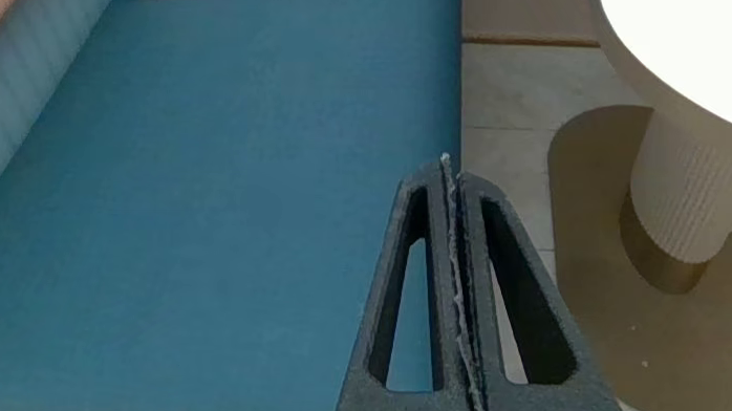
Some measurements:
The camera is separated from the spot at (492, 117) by 1473 millimeters.
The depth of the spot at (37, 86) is 819 millimeters.
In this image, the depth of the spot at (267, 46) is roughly 884 millimeters.
